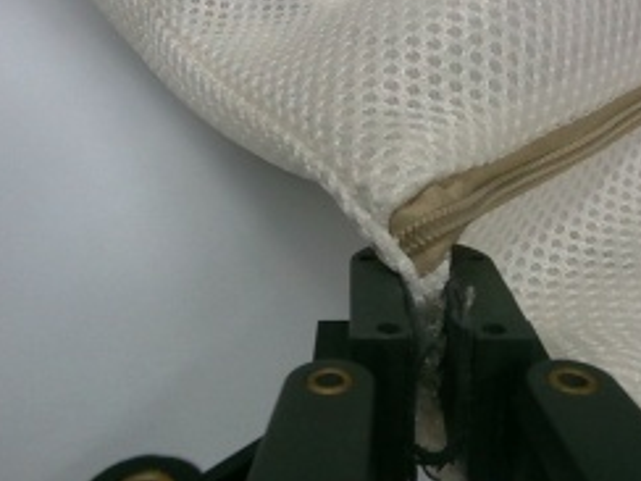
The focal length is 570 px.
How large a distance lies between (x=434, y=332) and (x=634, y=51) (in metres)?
0.096

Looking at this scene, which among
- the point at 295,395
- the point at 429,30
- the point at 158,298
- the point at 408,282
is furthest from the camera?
the point at 158,298

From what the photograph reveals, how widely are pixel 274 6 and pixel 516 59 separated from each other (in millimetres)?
68

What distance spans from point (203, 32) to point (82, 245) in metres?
0.067

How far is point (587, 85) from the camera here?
13.0cm

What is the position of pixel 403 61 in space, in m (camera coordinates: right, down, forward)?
(0.017, -0.035, 0.113)

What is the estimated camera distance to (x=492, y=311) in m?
0.079

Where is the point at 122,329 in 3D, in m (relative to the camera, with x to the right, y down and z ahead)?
(-0.050, 0.023, 0.149)

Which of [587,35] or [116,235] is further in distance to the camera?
[116,235]

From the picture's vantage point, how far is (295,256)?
0.544 ft

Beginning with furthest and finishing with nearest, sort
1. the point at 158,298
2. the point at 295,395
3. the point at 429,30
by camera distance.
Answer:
1. the point at 158,298
2. the point at 429,30
3. the point at 295,395

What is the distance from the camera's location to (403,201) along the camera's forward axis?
0.103m

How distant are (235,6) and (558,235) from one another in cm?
10.5

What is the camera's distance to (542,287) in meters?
0.113

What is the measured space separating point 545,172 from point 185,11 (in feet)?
0.344

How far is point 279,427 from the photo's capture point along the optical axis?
0.062 meters

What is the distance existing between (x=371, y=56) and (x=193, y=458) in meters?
0.096

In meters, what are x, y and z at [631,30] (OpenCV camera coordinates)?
(0.076, -0.051, 0.133)

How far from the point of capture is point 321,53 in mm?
127

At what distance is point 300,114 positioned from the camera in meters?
0.117

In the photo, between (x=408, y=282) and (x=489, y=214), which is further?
(x=489, y=214)

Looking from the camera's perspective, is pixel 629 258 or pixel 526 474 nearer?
pixel 526 474

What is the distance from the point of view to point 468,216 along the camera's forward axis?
4.52 inches
